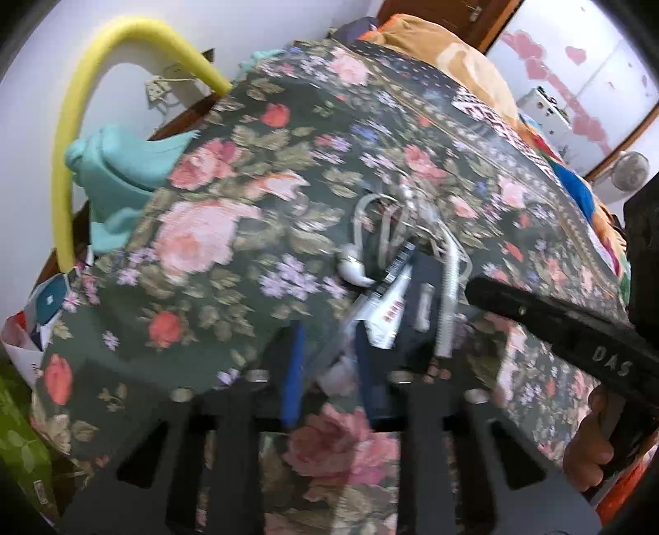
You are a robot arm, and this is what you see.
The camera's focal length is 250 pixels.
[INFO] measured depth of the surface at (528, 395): 16 cm
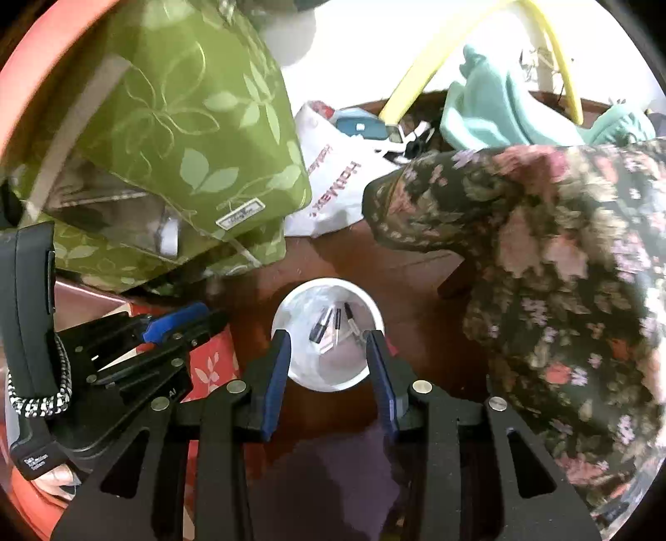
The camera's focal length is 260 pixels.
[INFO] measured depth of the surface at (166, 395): 9 cm
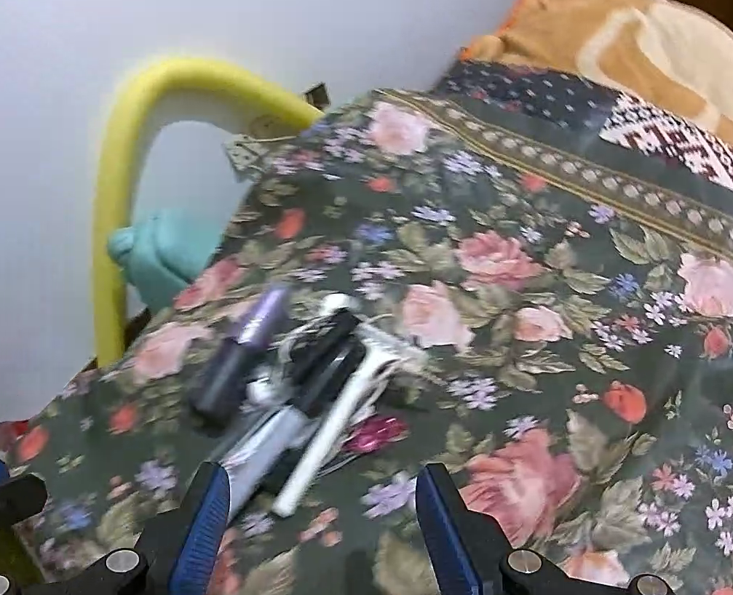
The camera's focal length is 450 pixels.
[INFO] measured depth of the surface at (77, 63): 59 cm
